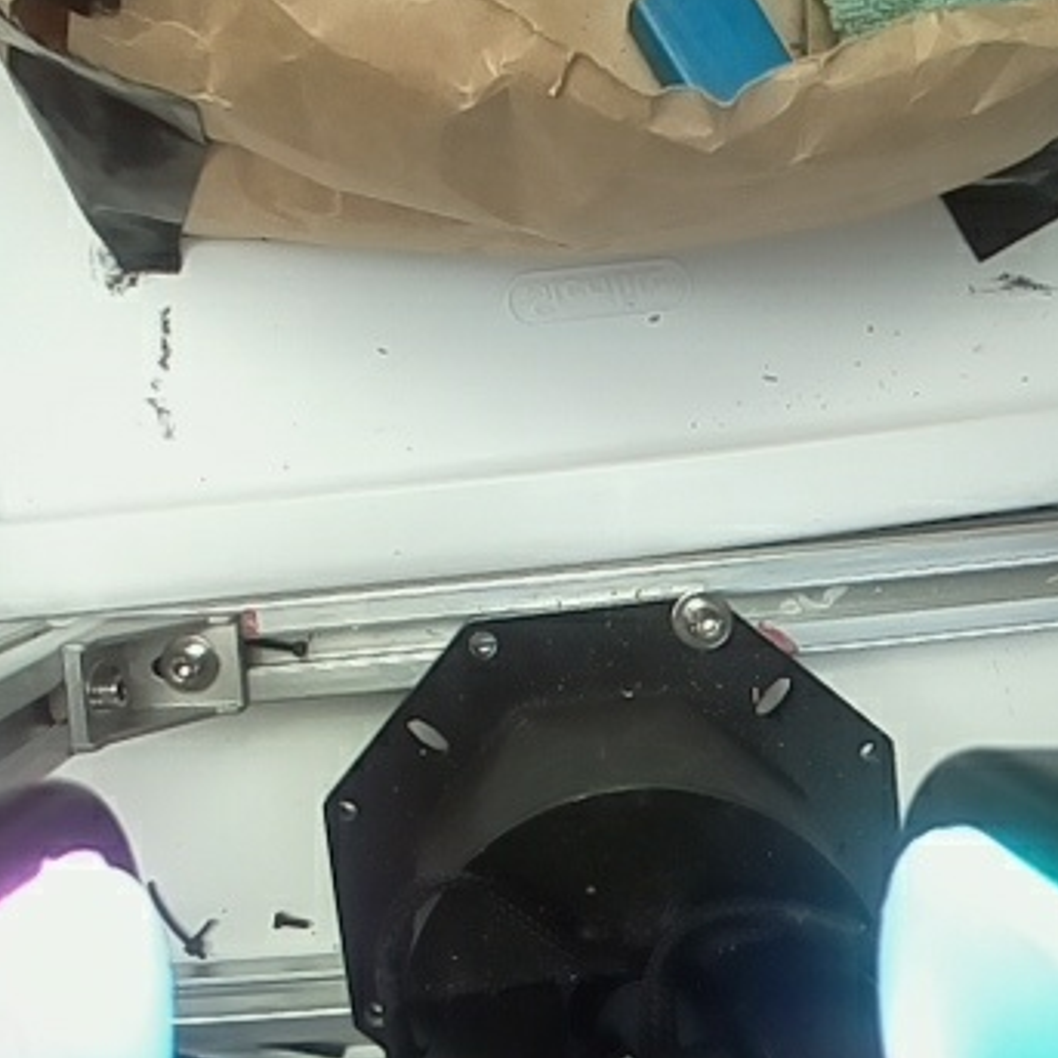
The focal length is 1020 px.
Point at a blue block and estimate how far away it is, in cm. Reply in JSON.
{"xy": [704, 35], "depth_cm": 26.9}
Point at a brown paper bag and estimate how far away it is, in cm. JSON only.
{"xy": [408, 72], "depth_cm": 15.3}
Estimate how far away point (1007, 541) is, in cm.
28.9
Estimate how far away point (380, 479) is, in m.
0.296
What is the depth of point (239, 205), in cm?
22.7
